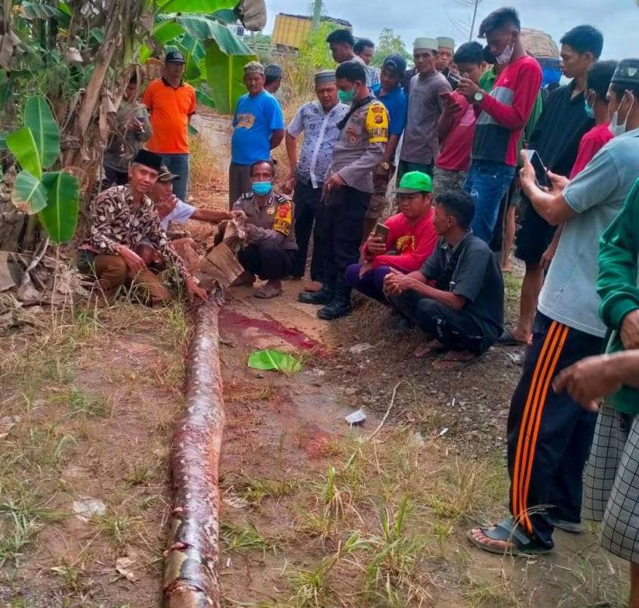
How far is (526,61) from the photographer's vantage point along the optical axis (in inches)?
178

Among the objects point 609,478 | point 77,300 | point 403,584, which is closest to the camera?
point 609,478

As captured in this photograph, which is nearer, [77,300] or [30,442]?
[30,442]

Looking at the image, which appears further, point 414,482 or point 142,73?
point 142,73

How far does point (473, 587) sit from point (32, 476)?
72.3 inches

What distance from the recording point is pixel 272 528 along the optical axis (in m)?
2.95

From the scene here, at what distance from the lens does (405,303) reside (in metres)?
4.69

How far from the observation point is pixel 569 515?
123 inches

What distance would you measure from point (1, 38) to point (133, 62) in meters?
0.96

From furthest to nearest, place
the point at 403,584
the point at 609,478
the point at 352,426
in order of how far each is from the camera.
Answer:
the point at 352,426
the point at 403,584
the point at 609,478

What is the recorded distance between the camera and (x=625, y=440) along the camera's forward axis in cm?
208

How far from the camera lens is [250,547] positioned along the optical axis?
9.19ft

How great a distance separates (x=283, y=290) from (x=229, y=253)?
2.99ft

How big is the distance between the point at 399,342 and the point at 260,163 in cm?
217

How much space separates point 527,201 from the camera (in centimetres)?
472

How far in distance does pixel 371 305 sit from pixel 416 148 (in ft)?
4.39

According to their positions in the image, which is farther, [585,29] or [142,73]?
[142,73]

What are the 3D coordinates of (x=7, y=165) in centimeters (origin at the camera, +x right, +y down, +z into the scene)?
(-236, -104, 535)

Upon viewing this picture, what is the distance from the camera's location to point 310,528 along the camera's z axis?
2.90 m

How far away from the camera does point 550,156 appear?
4.32 m

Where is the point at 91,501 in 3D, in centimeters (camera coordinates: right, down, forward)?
(-94, 81, 291)

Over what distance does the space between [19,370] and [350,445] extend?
1.85m

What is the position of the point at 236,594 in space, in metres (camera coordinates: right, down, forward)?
(-0.30, 1.04, 2.54)
